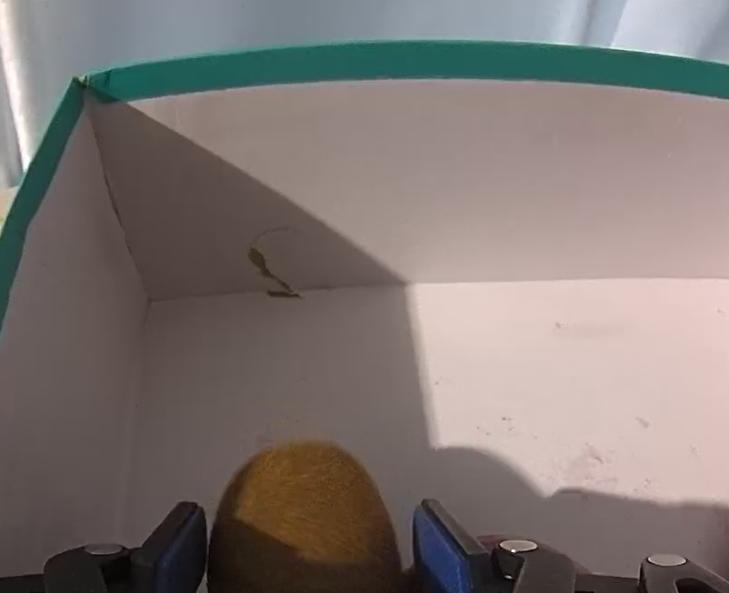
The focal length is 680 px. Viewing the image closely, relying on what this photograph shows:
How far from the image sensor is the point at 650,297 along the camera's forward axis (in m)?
0.274

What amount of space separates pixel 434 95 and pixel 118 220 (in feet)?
0.384

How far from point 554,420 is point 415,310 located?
0.068 m

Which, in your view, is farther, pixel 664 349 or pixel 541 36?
pixel 541 36

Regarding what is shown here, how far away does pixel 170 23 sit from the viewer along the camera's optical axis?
0.949 ft

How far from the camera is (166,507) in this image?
208 mm

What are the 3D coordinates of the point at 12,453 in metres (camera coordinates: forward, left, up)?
(0.132, 0.077, -0.034)

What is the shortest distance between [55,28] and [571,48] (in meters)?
0.212

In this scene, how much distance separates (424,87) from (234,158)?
0.065 metres

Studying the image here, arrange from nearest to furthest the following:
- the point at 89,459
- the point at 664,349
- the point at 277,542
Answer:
the point at 277,542 < the point at 89,459 < the point at 664,349

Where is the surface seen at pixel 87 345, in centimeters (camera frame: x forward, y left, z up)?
(19.1, 8.2, -1.4)

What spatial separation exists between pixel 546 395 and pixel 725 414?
77 millimetres

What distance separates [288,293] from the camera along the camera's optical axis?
0.266 m

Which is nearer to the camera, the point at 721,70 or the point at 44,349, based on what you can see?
the point at 44,349

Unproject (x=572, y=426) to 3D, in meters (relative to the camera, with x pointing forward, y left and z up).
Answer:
(0.233, -0.075, -0.045)

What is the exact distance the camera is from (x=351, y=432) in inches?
9.01

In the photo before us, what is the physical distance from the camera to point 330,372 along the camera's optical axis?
0.802 ft

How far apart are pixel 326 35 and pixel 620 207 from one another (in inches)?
6.79

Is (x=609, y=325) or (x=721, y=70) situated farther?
(x=609, y=325)

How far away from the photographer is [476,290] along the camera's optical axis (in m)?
0.271

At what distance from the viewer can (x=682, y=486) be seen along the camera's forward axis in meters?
0.219

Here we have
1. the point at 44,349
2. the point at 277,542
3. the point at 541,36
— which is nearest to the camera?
the point at 277,542

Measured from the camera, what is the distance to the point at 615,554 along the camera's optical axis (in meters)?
0.202
